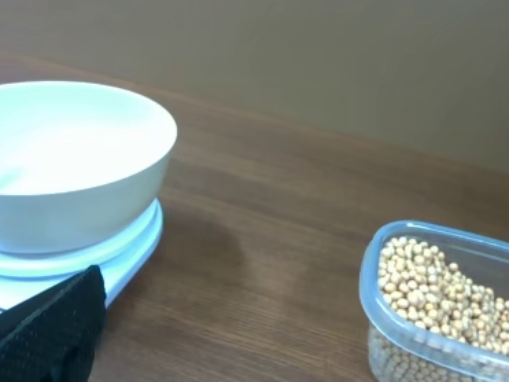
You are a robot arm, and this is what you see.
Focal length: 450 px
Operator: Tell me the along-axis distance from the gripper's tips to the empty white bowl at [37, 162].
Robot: 24.7 cm
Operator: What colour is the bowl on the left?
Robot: White, with a slight pale green tint
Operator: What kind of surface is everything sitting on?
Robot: A brown wood-look tabletop
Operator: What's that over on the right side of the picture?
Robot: It's a clear plastic container filled with small, round, beige beans or seeds.
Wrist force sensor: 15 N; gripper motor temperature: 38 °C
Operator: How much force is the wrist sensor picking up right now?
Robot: The wrist force sensor is reading 15 N.
